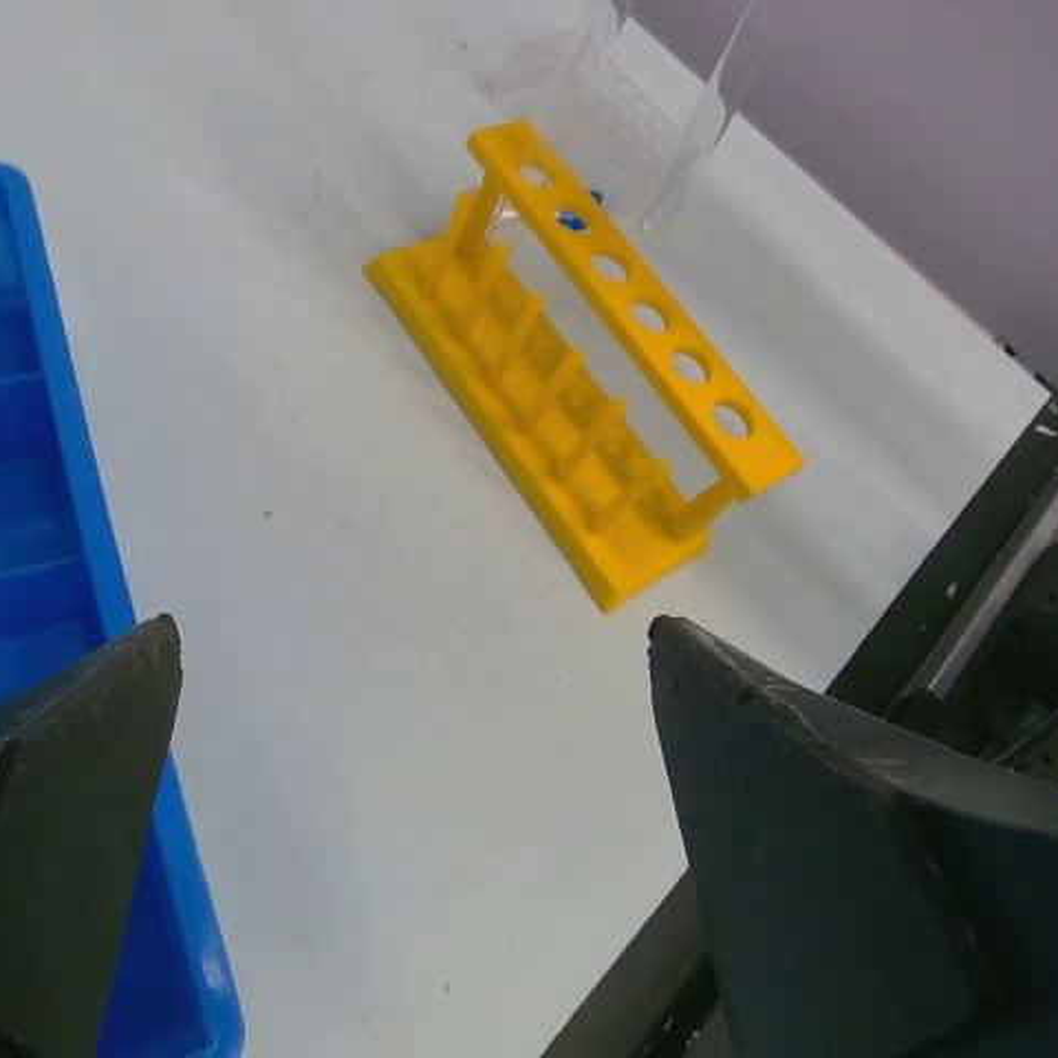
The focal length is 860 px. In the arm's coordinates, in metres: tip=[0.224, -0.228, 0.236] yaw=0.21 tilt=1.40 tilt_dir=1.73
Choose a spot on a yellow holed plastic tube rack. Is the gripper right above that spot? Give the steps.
Yellow holed plastic tube rack: pixel (613, 508)
Spot straight below the gripper: (271, 848)
Error right in the picture ≈ 0.147 m
Error up in the picture ≈ 0.155 m
Picture right, in the arm's axes = (cos(yaw), sin(yaw)) = (cos(0.21), sin(0.21)) = (0.978, 0.208)
Picture up, in the arm's axes = (-sin(yaw), cos(yaw)) = (-0.208, 0.978)
Move = error right × picture right + error up × picture up = 0.147 × (0.978, 0.208) + 0.155 × (-0.208, 0.978) = (0.112, 0.182) m
Target = tip + move = (0.224, -0.228) + (0.112, 0.182) = (0.336, -0.046) m
Length of the move = √(0.112² + 0.182²) = 0.214 m
Lined up (within 0.02 m)? 0.214 ≥ 0.02, so no
